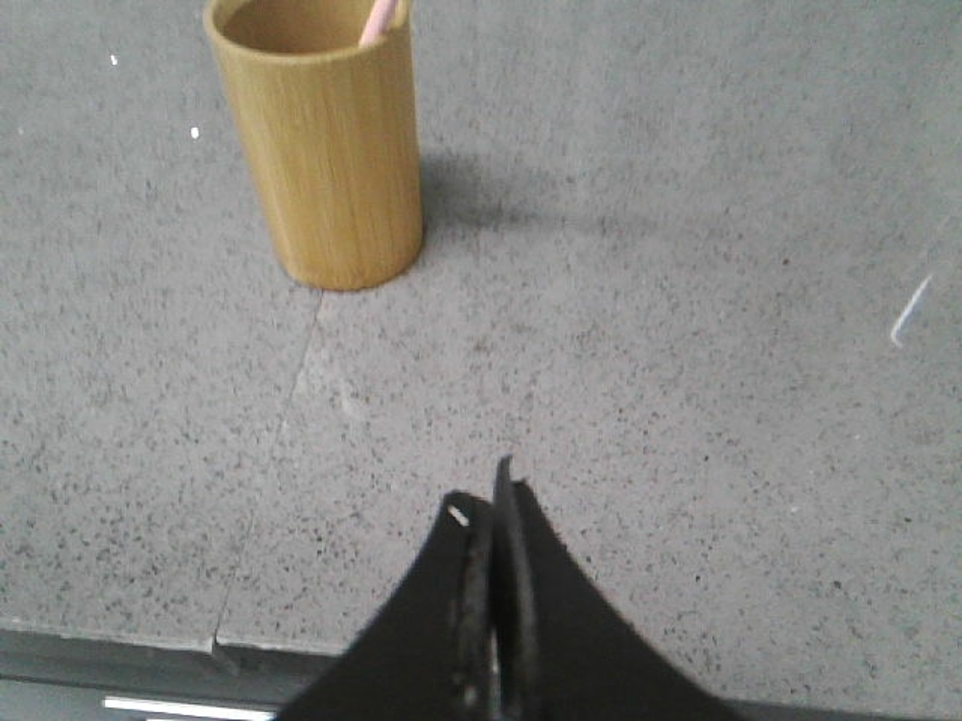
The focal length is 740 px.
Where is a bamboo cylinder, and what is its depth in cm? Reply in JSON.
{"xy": [322, 105], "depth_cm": 29.3}
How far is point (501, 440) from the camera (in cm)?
32.5
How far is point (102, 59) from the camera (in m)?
0.510
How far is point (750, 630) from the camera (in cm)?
27.6
